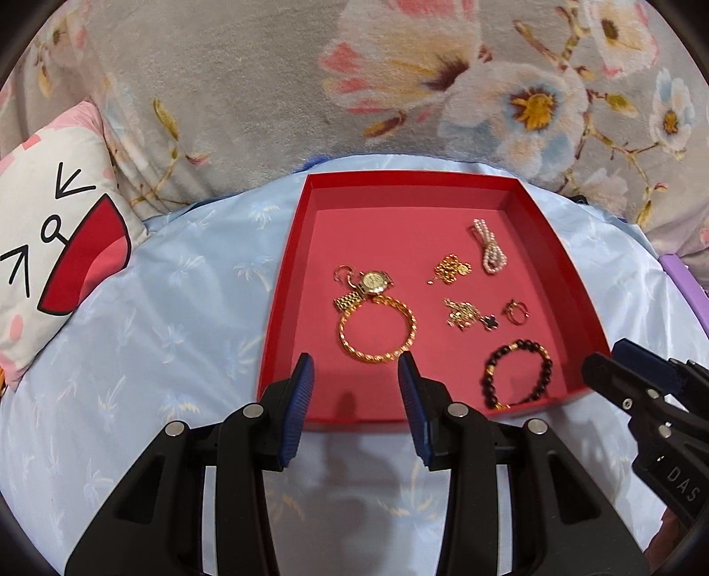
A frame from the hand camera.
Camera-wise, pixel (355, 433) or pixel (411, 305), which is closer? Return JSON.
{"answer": "pixel (355, 433)"}
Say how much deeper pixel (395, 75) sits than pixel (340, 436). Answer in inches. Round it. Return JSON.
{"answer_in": 3}
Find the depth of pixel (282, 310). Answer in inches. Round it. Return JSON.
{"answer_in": 7}
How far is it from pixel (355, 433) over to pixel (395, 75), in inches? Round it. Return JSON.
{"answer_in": 13}
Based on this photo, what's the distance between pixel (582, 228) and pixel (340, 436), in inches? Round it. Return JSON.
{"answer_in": 14}
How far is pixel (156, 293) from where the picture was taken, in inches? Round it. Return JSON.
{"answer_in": 9}
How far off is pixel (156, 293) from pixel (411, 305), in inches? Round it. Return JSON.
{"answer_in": 10}
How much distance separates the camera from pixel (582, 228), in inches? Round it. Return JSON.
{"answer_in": 10}
